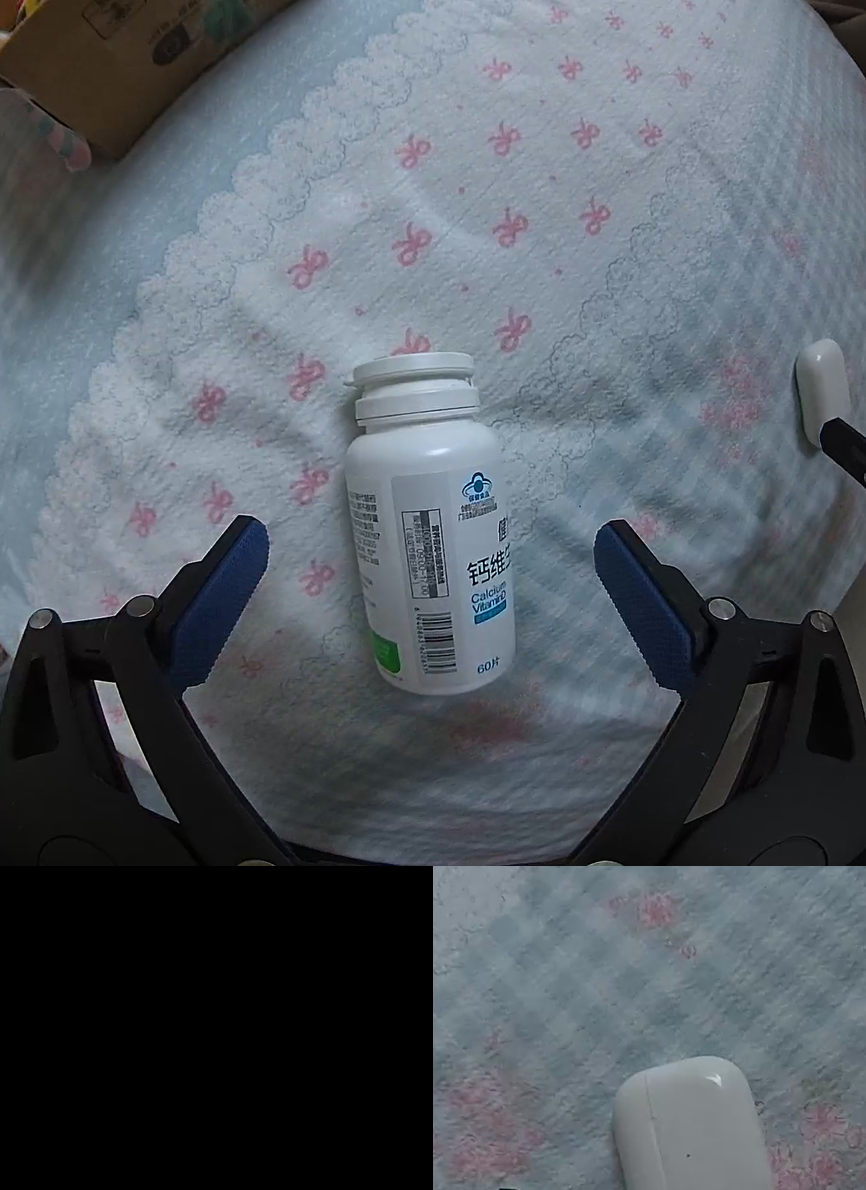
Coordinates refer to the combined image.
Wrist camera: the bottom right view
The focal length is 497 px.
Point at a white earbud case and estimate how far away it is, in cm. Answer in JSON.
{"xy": [688, 1153], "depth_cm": 14.2}
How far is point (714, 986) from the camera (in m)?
0.164
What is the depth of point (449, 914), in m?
0.175
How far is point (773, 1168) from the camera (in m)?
0.154
